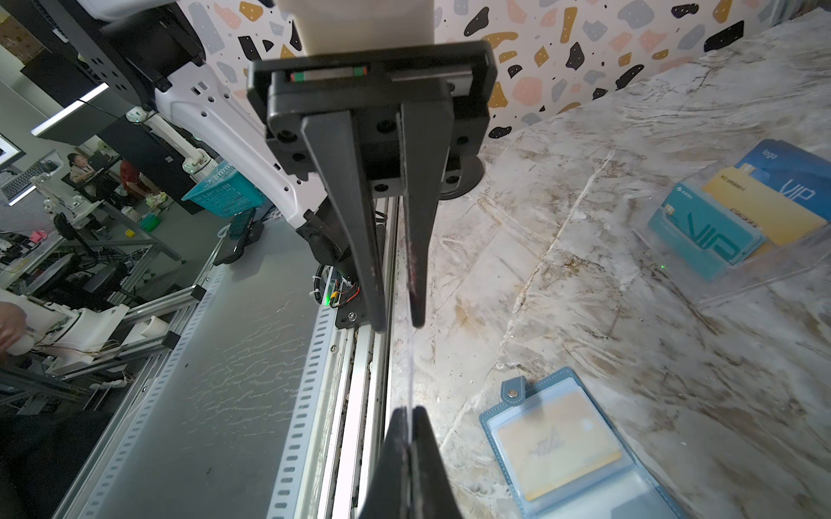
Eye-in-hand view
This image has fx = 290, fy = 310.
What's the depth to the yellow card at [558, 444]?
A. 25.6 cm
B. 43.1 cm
A. 25.6 cm

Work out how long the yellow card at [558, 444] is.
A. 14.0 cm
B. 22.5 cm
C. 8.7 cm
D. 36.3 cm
C. 8.7 cm

